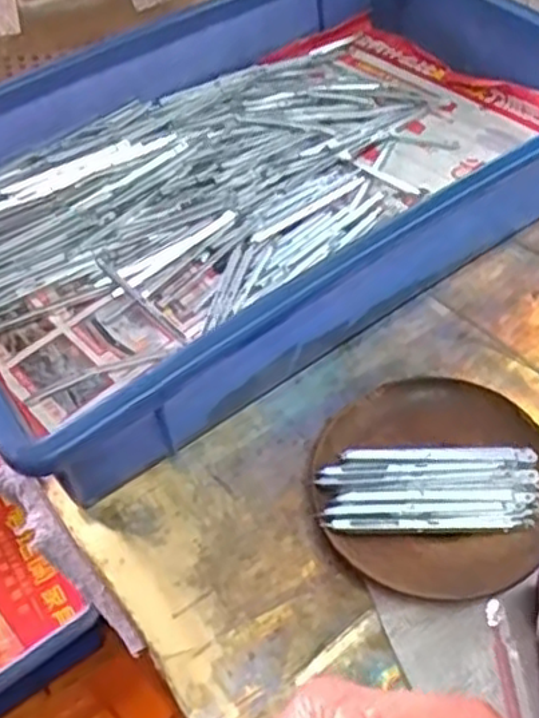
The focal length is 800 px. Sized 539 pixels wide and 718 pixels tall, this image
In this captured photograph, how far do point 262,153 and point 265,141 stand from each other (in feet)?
0.041

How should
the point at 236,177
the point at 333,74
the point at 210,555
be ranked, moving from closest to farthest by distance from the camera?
1. the point at 210,555
2. the point at 236,177
3. the point at 333,74

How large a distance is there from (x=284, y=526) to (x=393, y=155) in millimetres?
277

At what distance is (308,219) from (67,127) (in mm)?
186

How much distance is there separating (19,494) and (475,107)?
1.330ft

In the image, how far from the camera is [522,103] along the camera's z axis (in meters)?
0.553

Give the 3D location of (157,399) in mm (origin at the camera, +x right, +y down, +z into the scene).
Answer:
(-50, 18, 363)

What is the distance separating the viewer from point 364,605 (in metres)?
0.362

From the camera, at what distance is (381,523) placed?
37.0 centimetres

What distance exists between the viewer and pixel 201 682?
35.2cm

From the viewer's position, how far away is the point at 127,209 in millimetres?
510

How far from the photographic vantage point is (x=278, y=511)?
0.400 metres

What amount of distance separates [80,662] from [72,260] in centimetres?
32.5

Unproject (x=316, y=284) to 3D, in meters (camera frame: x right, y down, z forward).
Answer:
(0.023, -0.037, 0.390)

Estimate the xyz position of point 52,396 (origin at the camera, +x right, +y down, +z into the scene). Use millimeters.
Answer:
(-119, 20, 451)

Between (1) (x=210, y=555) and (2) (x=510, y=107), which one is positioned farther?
(2) (x=510, y=107)

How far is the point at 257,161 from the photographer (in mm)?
532

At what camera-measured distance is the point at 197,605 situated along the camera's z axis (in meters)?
0.373

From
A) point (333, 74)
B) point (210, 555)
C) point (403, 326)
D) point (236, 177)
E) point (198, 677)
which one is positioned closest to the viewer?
point (198, 677)

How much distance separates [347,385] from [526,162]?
0.522 feet

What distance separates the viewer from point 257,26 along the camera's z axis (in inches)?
23.14

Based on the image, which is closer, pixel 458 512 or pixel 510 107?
pixel 458 512

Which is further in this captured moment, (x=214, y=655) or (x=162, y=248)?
(x=162, y=248)
